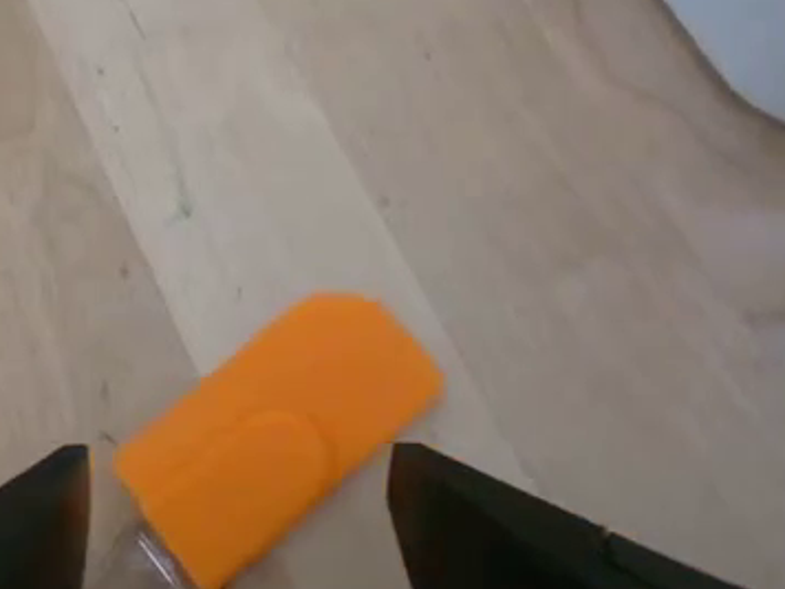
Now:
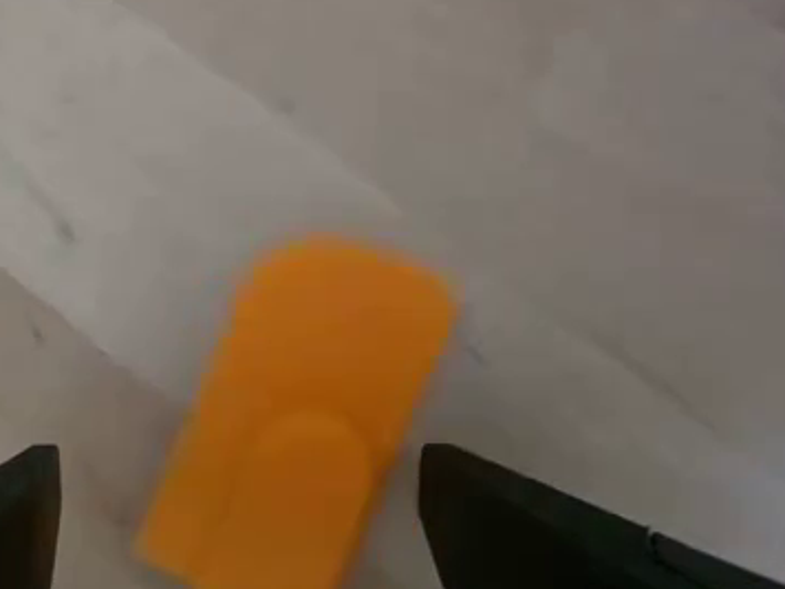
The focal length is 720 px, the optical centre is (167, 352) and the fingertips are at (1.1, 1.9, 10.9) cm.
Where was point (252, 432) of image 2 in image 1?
[244, 415]
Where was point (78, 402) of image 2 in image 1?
[126, 336]
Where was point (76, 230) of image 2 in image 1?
[193, 212]
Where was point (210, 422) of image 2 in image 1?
[210, 396]
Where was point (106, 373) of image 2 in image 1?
[159, 325]
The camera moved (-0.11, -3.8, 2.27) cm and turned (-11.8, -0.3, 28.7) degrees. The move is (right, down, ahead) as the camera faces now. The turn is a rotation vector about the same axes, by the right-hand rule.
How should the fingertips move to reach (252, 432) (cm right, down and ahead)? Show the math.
Match in image 1: (244, 415)
Lens distortion: small
Corrected for the turn = (244, 415) rotated by (11.8, 0.3, -28.7) degrees = (233, 226)
Parallax in y = 226 - 432 = -206 px
Pixels from centre = 226 - 352 = -126 px
Depth = (focal length * move down - pixels from centre * move ahead) / parallax = (720 * (-3.8) - (-126) * 2.27) / (-206) = (-2736 - (-286.02)) / (-206) = -2449.98 / (-206) = 11.9 cm
Right of the camera = (x - centre x) * depth / focal length = (252 - 167) * 11.9 / 720 = 1.4 cm
Down from the camera = (y - centre y) * depth / focal length = (432 - 352) * 11.9 / 720 = 1.3 cm
From the fingertips = (right, down, depth) - fingertips = (1.4, 1.3, 11.9) - (1.1, 1.9, 10.9) = (0.3, -0.6, 1.0) cm
Between the fingers? maybe
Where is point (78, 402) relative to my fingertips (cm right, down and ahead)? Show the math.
Match in image 1: (126, 336)
Lens distortion: small
Corrected for the turn = (126, 336) rotated by (11.8, 0.3, -28.7) degrees = (89, 213)
Parallax in y = 213 - 402 = -189 px
Pixels from centre = 213 - 352 = -139 px
Depth = (focal length * move down - pixels from centre * move ahead) / parallax = (720 * (-3.8) - (-139) * 2.27) / (-189) = (-2736 - (-315.53)) / (-189) = -2420.47 / (-189) = 12.8 cm
Right of the camera = (x - centre x) * depth / focal length = (78 - 167) * 12.8 / 720 = -1.6 cm
Down from the camera = (y - centre y) * depth / focal length = (402 - 352) * 12.8 / 720 = 0.9 cm
From the fingertips = (right, down, depth) - fingertips = (-1.6, 0.9, 12.8) - (1.1, 1.9, 10.9) = (-2.7, -1.0, 1.9) cm
Between the fingers? no
